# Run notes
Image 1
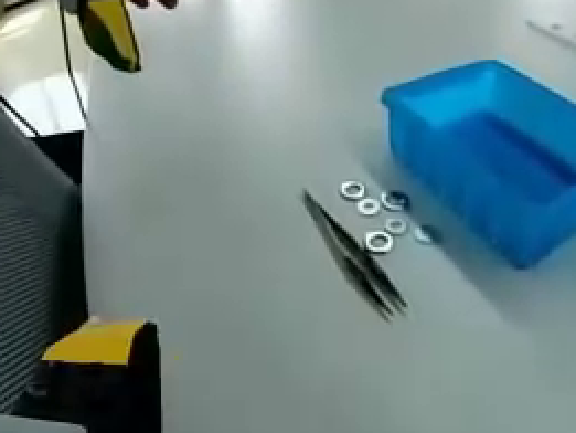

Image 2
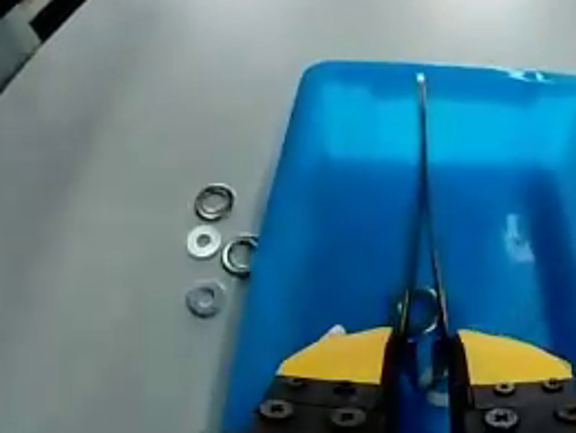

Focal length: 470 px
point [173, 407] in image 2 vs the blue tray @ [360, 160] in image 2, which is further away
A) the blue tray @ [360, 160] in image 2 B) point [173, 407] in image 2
A
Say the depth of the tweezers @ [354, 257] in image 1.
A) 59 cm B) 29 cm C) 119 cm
B
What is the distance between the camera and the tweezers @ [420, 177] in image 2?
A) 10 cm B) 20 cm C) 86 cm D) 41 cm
B
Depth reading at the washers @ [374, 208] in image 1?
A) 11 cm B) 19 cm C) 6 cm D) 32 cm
D
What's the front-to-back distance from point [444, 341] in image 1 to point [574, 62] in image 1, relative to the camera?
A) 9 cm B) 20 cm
B
